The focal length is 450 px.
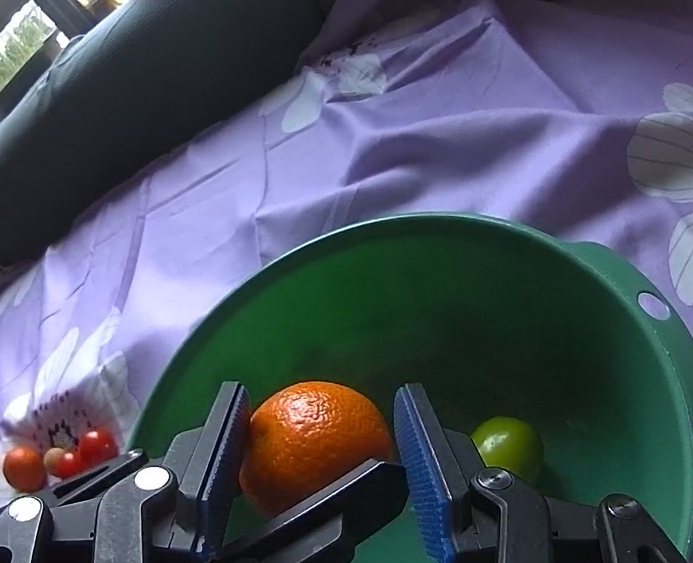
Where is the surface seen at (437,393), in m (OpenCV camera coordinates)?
(0.042, 0.051, 0.197)

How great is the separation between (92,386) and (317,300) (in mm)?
213

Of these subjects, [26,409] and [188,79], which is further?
[188,79]

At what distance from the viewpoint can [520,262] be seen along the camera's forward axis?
146 mm

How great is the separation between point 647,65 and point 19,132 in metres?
0.793

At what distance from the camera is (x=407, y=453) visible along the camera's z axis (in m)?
0.101

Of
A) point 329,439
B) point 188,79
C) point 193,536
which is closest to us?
point 193,536

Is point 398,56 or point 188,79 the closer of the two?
point 398,56

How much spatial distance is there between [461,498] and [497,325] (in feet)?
0.372

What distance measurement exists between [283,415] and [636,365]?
0.103 meters

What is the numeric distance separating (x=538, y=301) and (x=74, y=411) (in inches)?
13.31

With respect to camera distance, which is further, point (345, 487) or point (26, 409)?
point (26, 409)

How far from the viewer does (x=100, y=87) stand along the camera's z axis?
0.493 metres

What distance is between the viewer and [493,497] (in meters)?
0.072

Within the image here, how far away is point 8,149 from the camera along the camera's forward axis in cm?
53.7

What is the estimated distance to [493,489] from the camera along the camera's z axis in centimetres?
7.4

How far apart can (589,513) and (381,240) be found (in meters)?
0.129

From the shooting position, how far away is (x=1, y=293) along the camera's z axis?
60.3cm

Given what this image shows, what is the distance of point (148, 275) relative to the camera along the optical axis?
378mm

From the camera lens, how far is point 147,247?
40.8 cm

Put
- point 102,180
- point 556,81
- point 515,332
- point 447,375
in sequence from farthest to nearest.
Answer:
point 102,180 → point 556,81 → point 447,375 → point 515,332

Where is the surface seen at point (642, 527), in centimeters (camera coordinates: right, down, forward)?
(5.4, 4.4, 5.8)

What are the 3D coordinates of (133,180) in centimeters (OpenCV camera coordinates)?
(-28.6, -13.7, 54.1)
